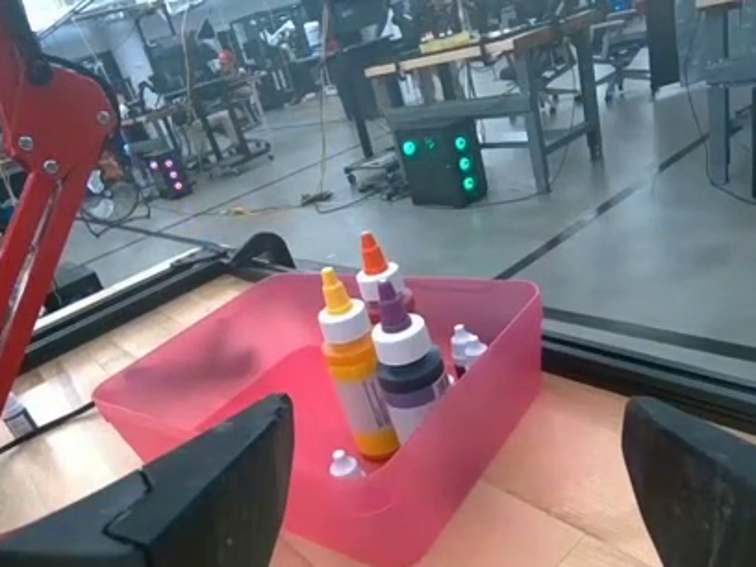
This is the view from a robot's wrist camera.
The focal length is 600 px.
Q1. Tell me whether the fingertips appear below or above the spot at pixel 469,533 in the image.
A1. Above.

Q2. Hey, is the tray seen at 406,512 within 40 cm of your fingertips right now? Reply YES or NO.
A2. YES.

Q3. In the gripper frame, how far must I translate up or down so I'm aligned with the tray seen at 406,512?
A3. 12.2 cm down.

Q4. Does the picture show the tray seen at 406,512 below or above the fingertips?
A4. Below.

